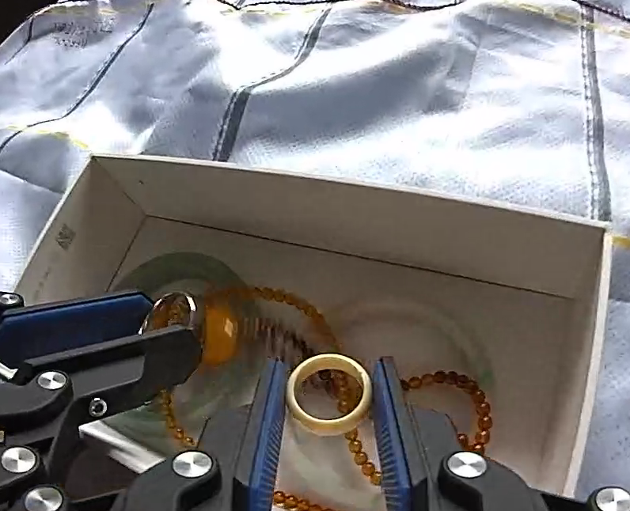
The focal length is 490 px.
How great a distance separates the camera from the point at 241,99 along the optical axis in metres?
0.217

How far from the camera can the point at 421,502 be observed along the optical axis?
2.86 inches

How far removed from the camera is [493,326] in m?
0.148

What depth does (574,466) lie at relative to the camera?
0.274 feet

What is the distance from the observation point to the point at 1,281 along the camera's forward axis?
0.205 m

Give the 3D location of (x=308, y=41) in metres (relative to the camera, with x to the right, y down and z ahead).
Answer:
(-0.004, -0.125, 0.266)

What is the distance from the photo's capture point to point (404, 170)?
0.632ft

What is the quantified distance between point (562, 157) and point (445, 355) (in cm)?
10.0

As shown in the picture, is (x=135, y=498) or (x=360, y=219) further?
(x=360, y=219)

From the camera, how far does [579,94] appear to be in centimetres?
20.0

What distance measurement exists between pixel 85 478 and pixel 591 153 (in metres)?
0.241

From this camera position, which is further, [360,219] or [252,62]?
[252,62]

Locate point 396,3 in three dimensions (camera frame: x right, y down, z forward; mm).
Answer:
(48, -152, 263)

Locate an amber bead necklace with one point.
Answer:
(458, 393)

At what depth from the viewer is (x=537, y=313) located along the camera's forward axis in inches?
5.73

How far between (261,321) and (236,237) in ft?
0.160

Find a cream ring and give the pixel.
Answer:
[329, 395]

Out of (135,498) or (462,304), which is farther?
(462,304)

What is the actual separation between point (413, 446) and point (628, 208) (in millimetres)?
133
